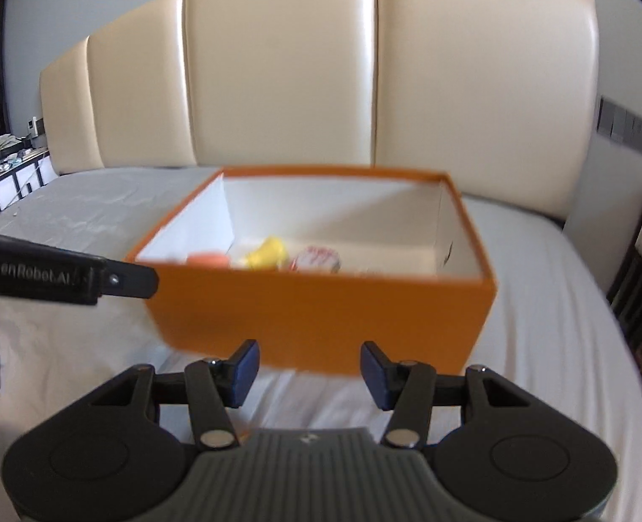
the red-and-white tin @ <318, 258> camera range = 0.357 m
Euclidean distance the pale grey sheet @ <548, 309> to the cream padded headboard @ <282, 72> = 0.610 m
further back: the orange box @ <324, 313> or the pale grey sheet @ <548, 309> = The pale grey sheet
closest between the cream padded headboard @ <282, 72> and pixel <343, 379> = Pixel <343, 379>
